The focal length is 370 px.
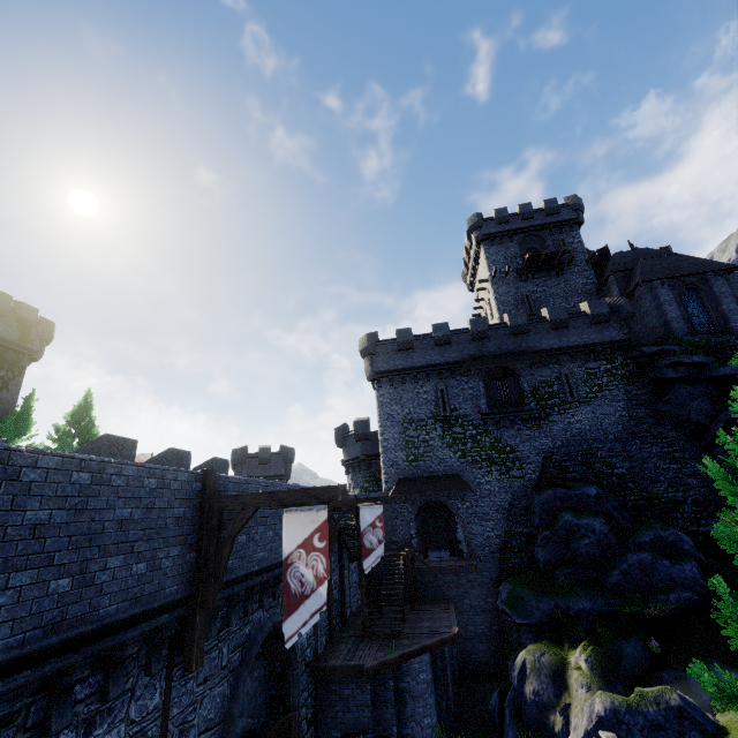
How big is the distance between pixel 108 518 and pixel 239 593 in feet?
17.8

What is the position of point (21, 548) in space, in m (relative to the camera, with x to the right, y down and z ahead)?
(-4.61, 2.38, 4.89)

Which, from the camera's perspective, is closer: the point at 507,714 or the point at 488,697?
the point at 507,714

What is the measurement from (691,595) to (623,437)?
34.3 ft

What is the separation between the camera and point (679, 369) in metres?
25.4

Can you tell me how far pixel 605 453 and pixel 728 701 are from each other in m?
24.4

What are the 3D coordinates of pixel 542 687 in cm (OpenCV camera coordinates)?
(755, 1387, 1605)

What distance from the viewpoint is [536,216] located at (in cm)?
3906

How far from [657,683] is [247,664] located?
16.8 metres

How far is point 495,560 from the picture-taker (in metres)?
24.7

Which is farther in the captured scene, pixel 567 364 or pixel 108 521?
pixel 567 364

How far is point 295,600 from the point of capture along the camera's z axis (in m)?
8.10

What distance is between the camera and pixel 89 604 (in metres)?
5.71

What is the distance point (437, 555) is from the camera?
27.6 m

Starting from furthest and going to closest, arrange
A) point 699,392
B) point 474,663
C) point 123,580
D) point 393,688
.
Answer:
point 699,392, point 474,663, point 393,688, point 123,580

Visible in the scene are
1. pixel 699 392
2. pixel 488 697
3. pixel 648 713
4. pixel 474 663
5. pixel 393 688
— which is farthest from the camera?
pixel 699 392

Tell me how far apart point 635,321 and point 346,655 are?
32098 mm

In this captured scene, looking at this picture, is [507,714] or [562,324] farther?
[562,324]

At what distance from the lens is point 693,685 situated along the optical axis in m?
14.7

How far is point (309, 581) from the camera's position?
8180 mm

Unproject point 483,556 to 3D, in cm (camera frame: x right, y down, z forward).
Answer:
(773, 1262, 2486)

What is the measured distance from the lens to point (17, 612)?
4758mm

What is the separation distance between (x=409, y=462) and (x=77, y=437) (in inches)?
1068
